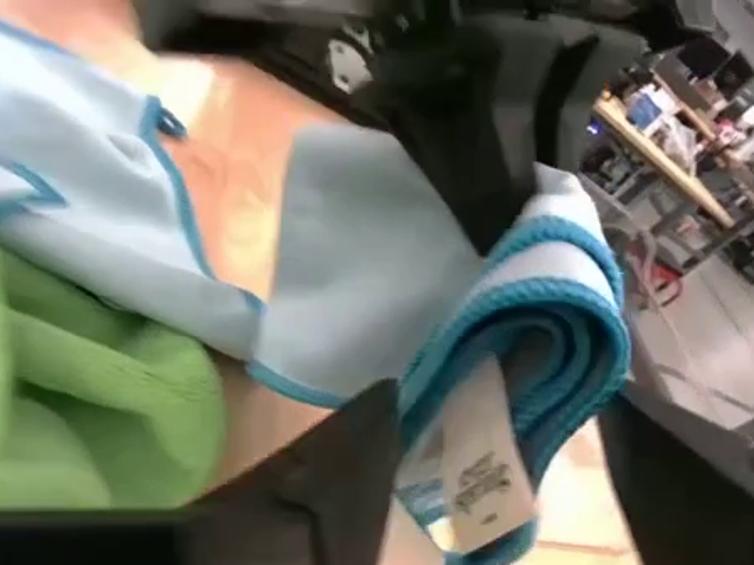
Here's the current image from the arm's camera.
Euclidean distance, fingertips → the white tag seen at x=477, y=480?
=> 1.7 centimetres
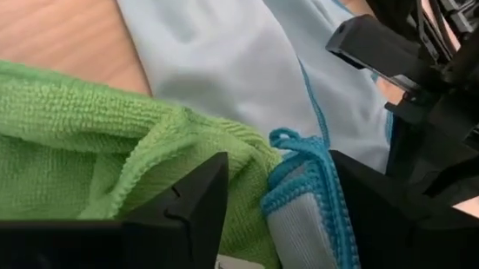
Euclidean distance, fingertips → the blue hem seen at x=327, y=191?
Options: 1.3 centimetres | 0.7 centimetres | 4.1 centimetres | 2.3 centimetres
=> 2.3 centimetres
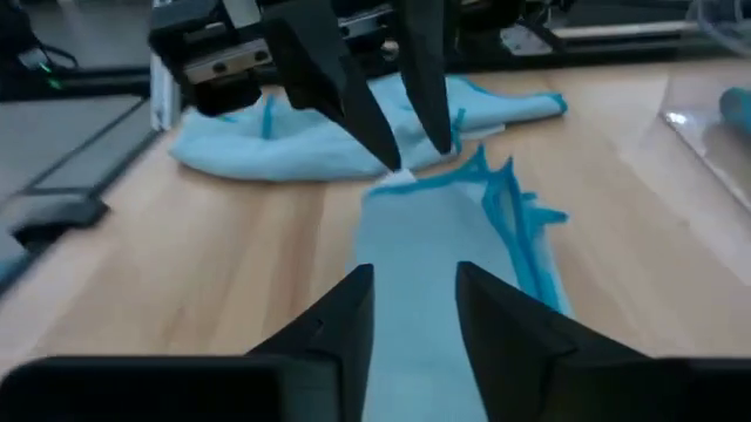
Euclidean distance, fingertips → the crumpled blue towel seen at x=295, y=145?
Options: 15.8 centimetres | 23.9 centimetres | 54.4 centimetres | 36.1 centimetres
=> 23.9 centimetres
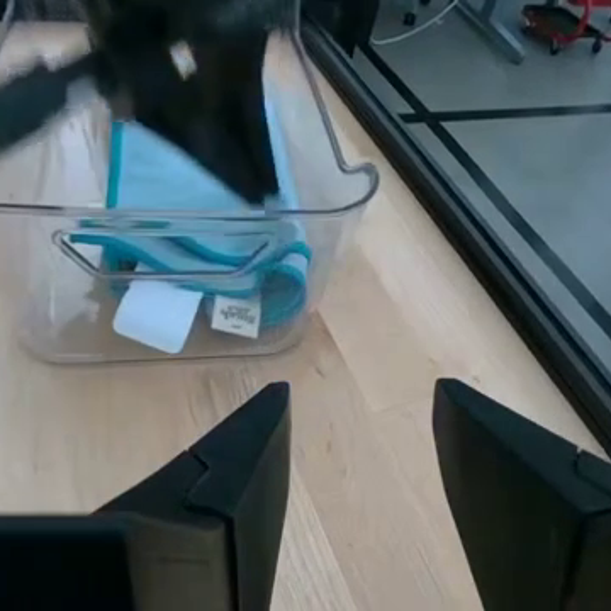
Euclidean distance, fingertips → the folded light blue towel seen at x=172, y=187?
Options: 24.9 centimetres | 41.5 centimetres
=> 24.9 centimetres
